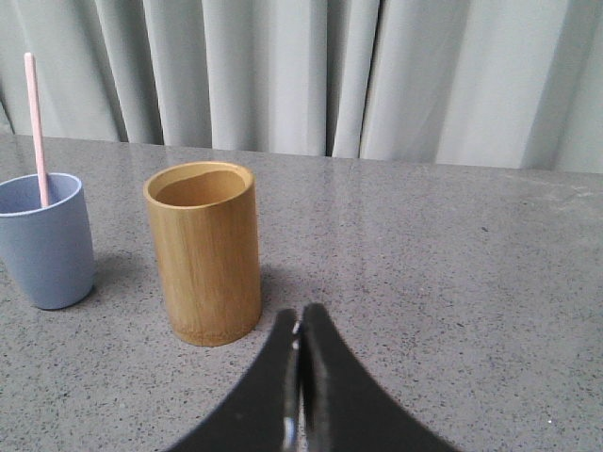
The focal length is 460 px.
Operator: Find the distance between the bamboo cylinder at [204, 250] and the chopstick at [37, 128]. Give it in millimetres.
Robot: About 205 mm.
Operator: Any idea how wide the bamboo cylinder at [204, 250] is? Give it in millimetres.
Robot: About 76 mm.
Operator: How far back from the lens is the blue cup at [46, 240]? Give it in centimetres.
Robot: About 37.1 cm.
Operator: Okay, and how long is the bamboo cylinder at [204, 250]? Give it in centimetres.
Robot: About 14.8 cm.
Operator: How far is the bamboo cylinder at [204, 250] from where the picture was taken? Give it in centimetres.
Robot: About 32.5 cm.
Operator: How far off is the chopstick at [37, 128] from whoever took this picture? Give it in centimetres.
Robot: About 40.5 cm.
